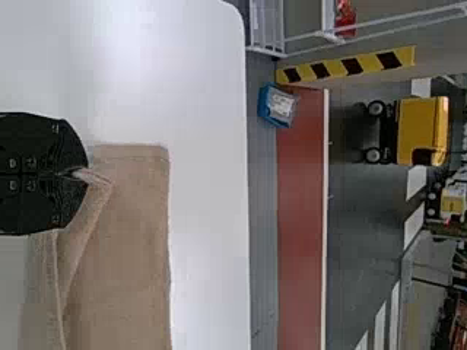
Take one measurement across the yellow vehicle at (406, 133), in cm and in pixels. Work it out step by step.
True size ~ 70.8 cm
Edges: (406, 163), (408, 97)
Size in the image = sqrt((408 - 406)**2 + (163 - 97)**2) = 66 px
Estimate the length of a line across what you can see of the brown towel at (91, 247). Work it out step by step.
True size ~ 18.0 cm
Edges: (31, 247), (167, 247)
Size in the image = 167 - 31 = 136 px
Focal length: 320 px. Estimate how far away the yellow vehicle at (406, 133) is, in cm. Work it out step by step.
Depth = focal length * true size / size in the image = 320 * 70.8 / 66 = 343.3 cm
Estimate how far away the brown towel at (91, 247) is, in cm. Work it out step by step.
Depth = focal length * true size / size in the image = 320 * 18.0 / 136 = 42.4 cm
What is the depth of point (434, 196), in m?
7.229
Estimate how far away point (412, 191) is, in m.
6.023
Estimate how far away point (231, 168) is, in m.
0.575
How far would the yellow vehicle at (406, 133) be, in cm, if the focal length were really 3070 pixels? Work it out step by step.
Depth = focal length * true size / size in the image = 3070 * 70.8 / 66 = 3293.3 cm
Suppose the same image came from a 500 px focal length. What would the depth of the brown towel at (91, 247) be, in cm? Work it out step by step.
Depth = focal length * true size / size in the image = 500 * 18.0 / 136 = 66.2 cm
